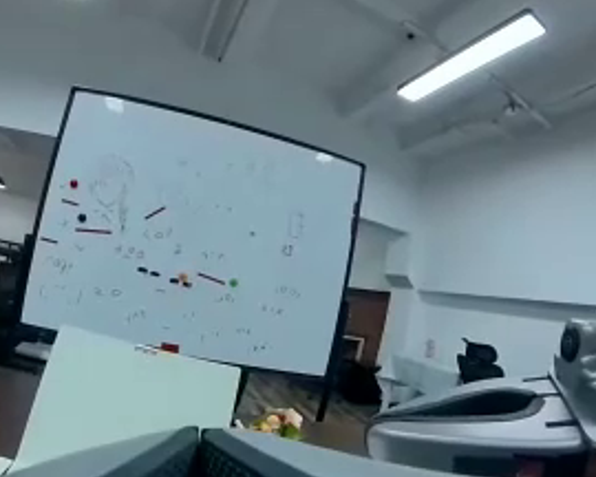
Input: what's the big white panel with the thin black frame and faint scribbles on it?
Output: a whiteboard
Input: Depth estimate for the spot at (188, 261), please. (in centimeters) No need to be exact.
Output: 109
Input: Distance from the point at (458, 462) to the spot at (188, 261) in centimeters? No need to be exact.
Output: 105
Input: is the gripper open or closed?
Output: can't tell from this view
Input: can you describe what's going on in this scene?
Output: it's a tilted view of an indoor room with pale walls and a lit strip light on the ceiling. a large whiteboard with faint writing and small coloured magnets stands on the left, with a plain pale panel in front of it. there's a white and grey machine-like object on the right, a black chair behind it, and dark grey parts along the bottom edge.
